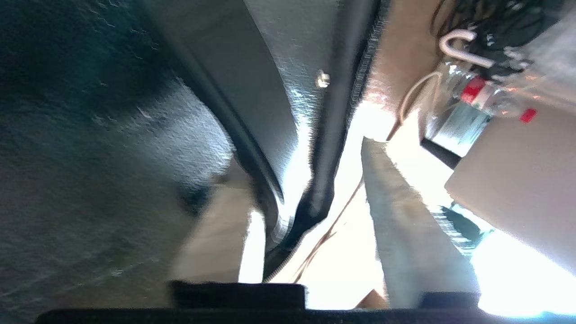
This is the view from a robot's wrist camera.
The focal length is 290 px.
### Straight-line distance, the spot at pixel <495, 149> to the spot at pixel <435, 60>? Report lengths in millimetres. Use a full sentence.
Going straight from the spot at pixel <495, 149> to the spot at pixel <435, 60> covers 292 mm.

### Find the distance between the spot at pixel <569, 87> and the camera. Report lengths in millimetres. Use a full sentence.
The range from the camera to the spot at pixel <569, 87> is 520 mm.

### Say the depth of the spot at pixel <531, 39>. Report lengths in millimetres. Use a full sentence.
Seen from the camera, the spot at pixel <531, 39> lies at a depth of 516 mm.

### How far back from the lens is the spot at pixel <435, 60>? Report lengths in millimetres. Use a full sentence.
The z-distance from the camera to the spot at pixel <435, 60> is 641 mm.

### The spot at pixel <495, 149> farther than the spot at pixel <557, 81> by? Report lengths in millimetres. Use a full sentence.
From the camera, the spot at pixel <495, 149> is more distant than the spot at pixel <557, 81> by 206 mm.

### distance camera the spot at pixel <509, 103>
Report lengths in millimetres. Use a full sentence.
From where the picture was taken, the spot at pixel <509, 103> is about 634 mm away.

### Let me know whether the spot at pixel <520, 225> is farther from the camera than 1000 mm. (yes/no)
no

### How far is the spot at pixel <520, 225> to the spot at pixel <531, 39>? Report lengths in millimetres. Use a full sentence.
The direct distance between the spot at pixel <520, 225> and the spot at pixel <531, 39> works out to 433 mm.

